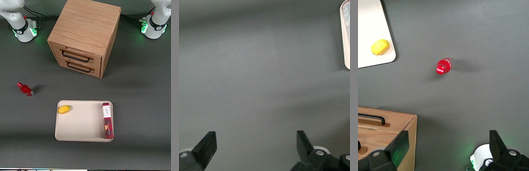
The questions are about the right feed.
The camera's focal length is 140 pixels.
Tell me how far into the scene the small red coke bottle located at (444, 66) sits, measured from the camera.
47.0 cm.
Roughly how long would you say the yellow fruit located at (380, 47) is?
8.1 cm.
